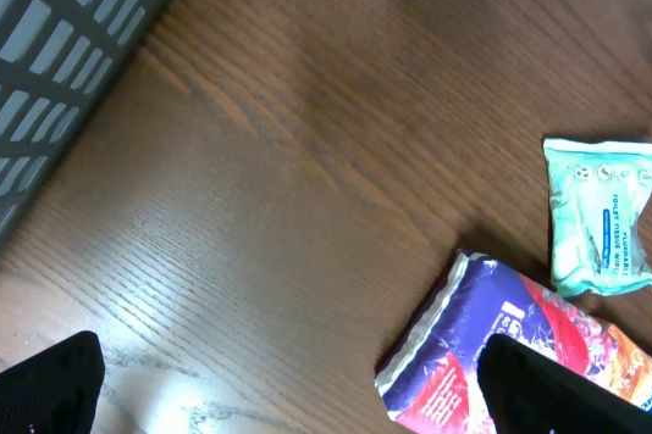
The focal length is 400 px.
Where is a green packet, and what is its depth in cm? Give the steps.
Pixel: (604, 173)
Endpoints: (600, 293), (608, 141)
Size in the image = sqrt((608 - 600)^2 + (293 - 141)^2) = 152 px
Real size: about 11.6 cm
Distance from the camera = focal length * real size / size in the image = 400 * 11.6 / 152 = 30.5 cm
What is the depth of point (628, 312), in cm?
33.4
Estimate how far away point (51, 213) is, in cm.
29.3
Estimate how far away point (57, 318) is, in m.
0.301
